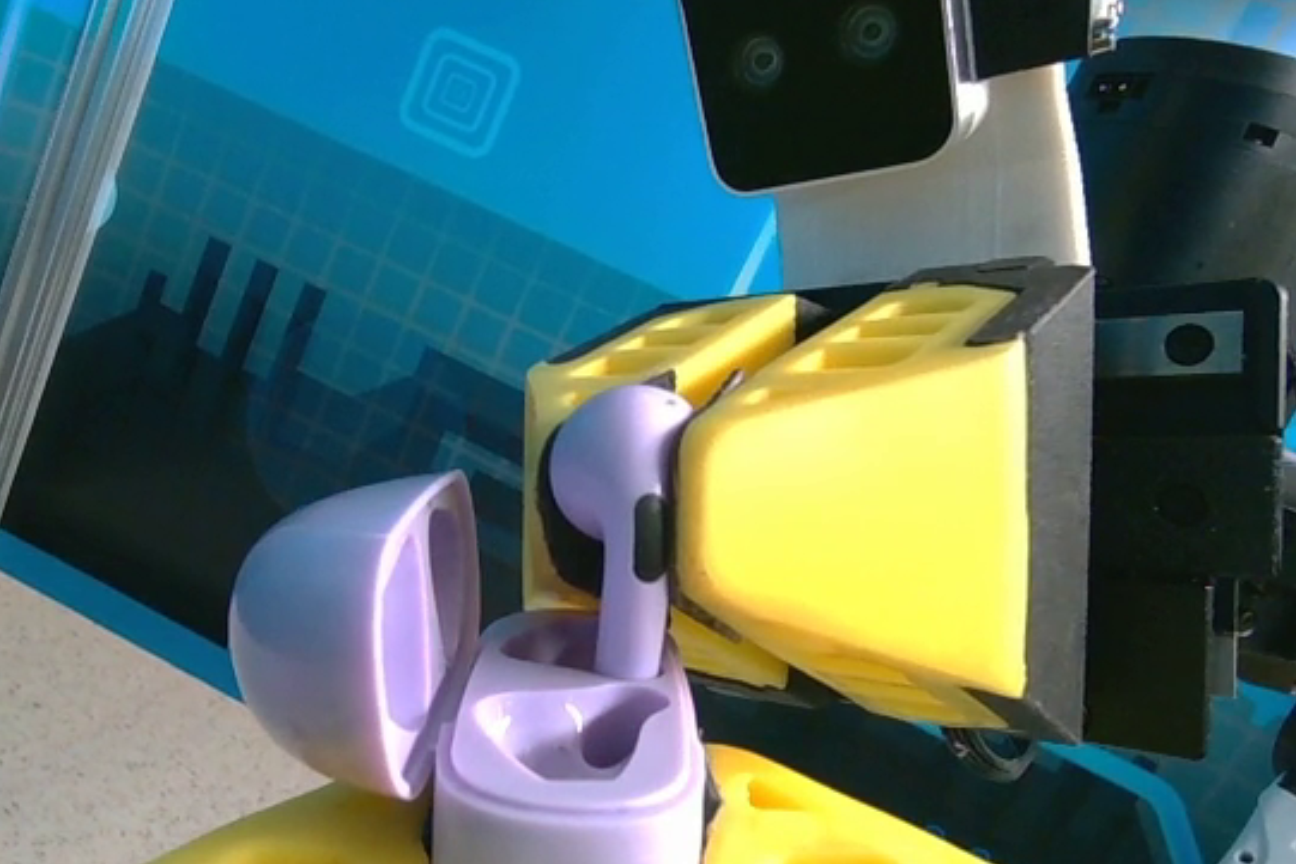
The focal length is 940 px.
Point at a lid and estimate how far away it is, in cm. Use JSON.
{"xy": [350, 635], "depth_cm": 6.5}
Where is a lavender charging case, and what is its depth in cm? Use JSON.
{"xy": [566, 848], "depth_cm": 6.1}
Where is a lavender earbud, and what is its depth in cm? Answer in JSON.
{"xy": [626, 515], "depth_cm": 8.3}
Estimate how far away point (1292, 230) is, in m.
0.189
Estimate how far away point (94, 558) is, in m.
0.790
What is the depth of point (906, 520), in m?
0.085
